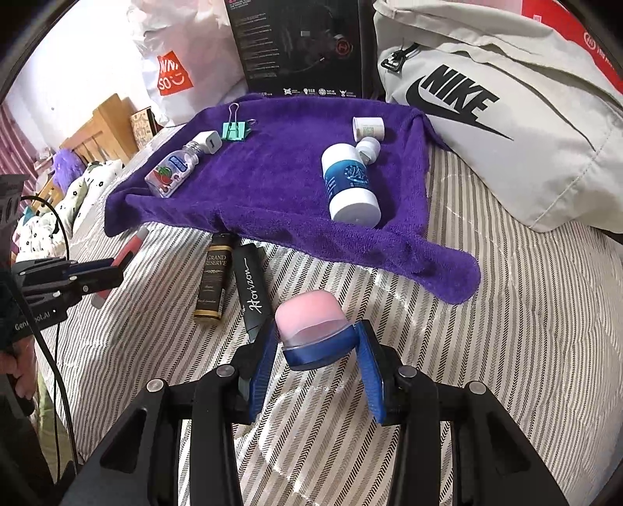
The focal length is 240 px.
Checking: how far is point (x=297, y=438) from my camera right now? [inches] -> Roughly 4.7 inches from the viewpoint.
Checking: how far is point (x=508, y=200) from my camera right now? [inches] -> Roughly 6.8 inches from the viewpoint.
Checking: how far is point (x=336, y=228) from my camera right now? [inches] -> Roughly 5.7 inches from the viewpoint.
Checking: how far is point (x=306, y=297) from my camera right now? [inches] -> Roughly 4.7 inches from the viewpoint.
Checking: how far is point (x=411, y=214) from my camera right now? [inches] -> Roughly 5.7 inches from the viewpoint.
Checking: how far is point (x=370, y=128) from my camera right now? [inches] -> Roughly 8.7 inches from the viewpoint.
